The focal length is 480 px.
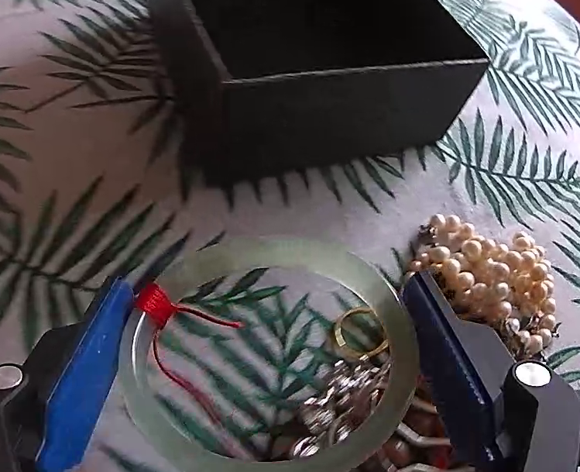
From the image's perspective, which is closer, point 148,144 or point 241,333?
point 241,333

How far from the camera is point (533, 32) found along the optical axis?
34.9 cm

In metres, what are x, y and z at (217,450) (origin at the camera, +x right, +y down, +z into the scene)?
(-0.022, 0.069, 0.140)

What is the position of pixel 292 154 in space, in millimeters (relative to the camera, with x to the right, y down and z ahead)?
(1, -33, 191)

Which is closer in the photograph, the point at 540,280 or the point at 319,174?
the point at 540,280

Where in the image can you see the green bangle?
(271, 360)

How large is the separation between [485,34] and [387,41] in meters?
0.129

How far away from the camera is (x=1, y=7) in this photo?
0.217 meters

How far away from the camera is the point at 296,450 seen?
0.135m

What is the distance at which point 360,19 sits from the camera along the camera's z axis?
0.254 meters

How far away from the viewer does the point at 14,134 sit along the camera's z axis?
179mm

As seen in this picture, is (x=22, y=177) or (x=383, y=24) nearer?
(x=22, y=177)

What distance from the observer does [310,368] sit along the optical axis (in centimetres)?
16.2

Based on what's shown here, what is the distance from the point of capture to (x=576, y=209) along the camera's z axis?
0.239 metres

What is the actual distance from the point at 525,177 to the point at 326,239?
5.06 inches

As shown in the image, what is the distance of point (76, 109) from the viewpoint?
0.635ft

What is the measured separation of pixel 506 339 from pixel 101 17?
256 millimetres
